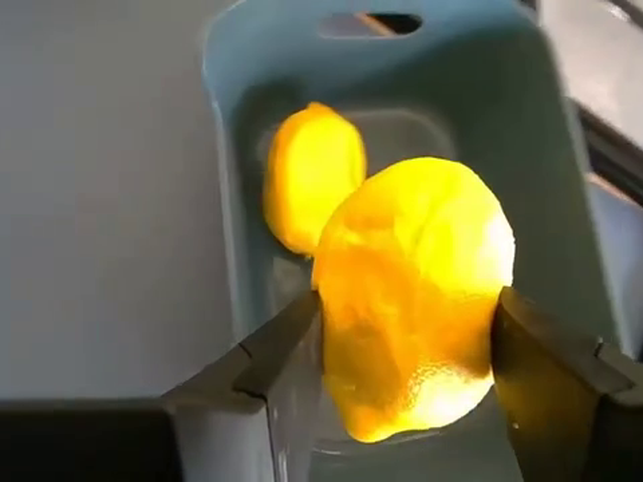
What's the depth of the point at (271, 67) in this frame?
(1) 0.204 m
(2) 0.072 m
(3) 0.121 m
(4) 0.342 m
1

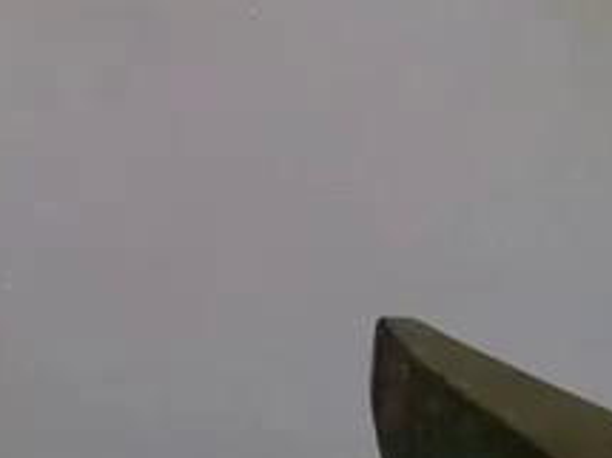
What's the depth of the point at (9, 163) in this frame?
(1) 0.100 m
(2) 0.447 m
(3) 0.211 m
(4) 0.047 m
3

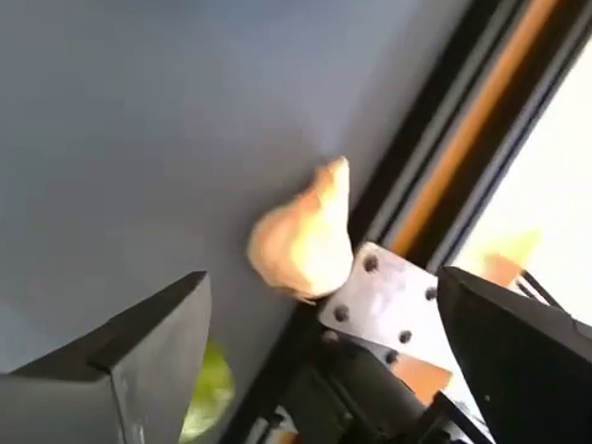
What's the depth of the point at (85, 165) in this frame?
(1) 0.173 m
(2) 0.045 m
(3) 0.110 m
(4) 0.070 m
1

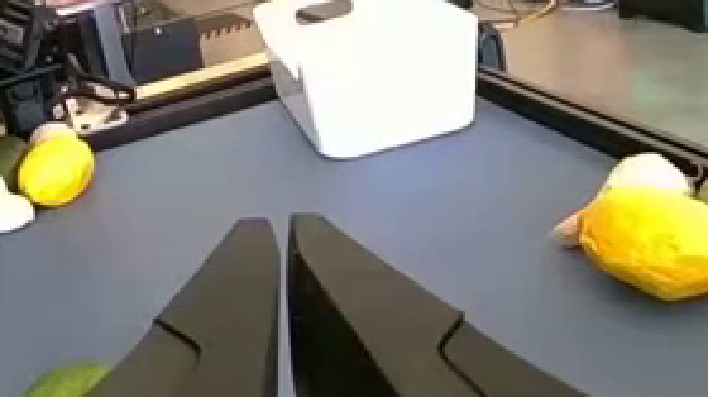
What's the depth of the point at (279, 178) in this frame?
(1) 0.625 m
(2) 0.342 m
1

